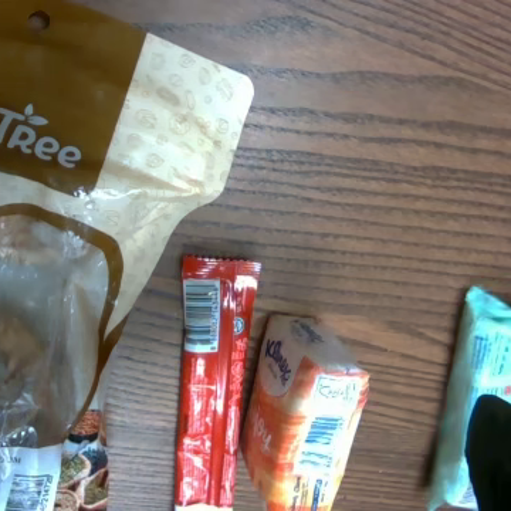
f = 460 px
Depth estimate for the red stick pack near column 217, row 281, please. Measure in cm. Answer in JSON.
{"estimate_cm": 19.6}

